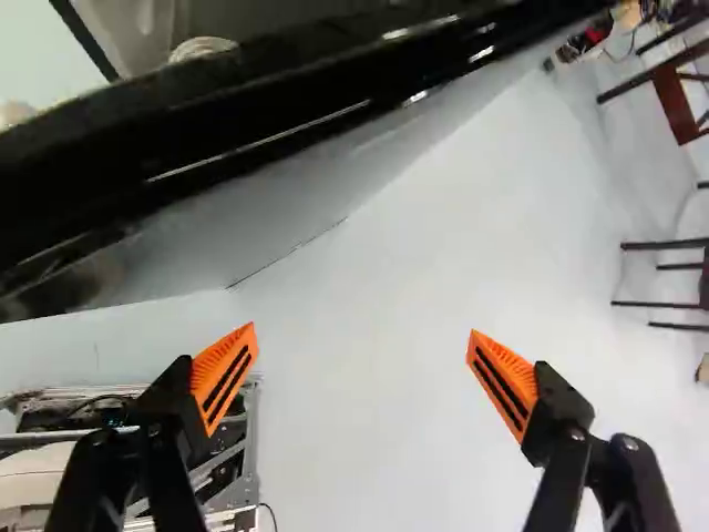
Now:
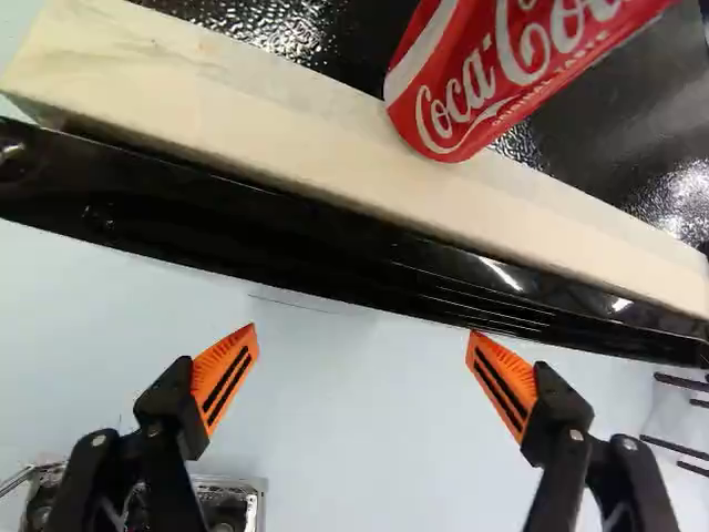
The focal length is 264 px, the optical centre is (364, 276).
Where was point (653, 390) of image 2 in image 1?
[620, 260]
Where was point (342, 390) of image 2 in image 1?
[319, 290]
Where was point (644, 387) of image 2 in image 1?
[612, 254]
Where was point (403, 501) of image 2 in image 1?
[396, 381]
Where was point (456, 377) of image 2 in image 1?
[430, 265]
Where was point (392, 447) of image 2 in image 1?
[378, 335]
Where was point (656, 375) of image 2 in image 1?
[622, 245]
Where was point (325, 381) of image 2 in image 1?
[299, 283]
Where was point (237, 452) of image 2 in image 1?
hidden
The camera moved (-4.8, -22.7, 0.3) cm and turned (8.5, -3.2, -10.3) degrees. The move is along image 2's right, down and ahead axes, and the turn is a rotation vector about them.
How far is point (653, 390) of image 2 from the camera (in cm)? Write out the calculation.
Match in image 1: (620, 260)
Lens distortion: too large to triangulate
Depth ~ 137.5 cm
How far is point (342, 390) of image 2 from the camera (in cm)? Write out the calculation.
Match in image 1: (319, 290)
Lens distortion: small
With the camera's turn undone = (319, 290) rotated by (-8.5, 3.2, 10.3) degrees = (328, 322)
Shift in y = 322 - 390 = -68 px
Pixels from centre = 322 - 276 = 46 px
Depth = (focal length * move down - pixels from centre * move ahead) / shift = (264 * (-22.7) - 46 * 0.3) / (-68) = (-5992.8 - 13.8) / (-68) = -6006.6 / (-68) = 88.3 cm
